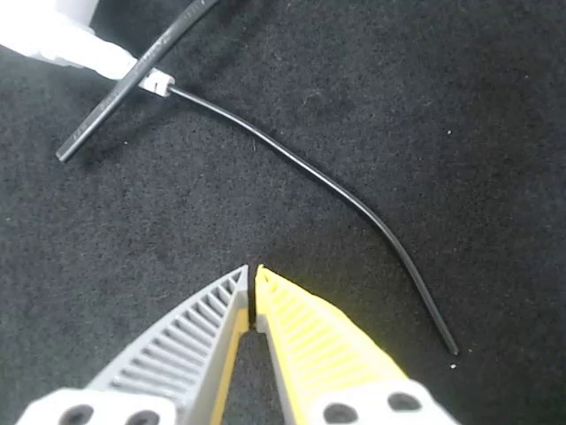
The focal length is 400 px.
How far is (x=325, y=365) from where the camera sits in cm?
8.7

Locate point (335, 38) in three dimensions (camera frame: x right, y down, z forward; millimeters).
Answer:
(21, -58, 139)

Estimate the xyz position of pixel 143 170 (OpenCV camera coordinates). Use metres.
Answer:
(-0.045, -0.013, 0.139)

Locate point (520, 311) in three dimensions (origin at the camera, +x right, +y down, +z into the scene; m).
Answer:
(0.078, 0.033, 0.128)

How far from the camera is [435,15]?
137mm

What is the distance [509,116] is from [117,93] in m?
0.130

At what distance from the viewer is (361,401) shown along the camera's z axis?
2.87 inches

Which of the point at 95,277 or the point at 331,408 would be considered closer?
the point at 331,408

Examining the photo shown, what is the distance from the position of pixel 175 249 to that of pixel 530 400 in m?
0.123

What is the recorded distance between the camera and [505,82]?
5.27 inches

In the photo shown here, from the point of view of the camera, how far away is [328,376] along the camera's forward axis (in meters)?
0.084

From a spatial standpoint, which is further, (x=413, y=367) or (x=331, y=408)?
(x=413, y=367)

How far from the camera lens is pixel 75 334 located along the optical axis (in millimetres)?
136

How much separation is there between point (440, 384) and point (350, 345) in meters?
0.058

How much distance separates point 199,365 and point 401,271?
74 mm

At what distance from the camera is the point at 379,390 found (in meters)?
0.075

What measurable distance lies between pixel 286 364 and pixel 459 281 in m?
0.070

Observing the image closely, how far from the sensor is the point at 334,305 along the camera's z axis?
0.131m

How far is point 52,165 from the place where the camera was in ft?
0.462

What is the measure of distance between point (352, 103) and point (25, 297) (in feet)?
0.425

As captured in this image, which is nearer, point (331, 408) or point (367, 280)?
point (331, 408)
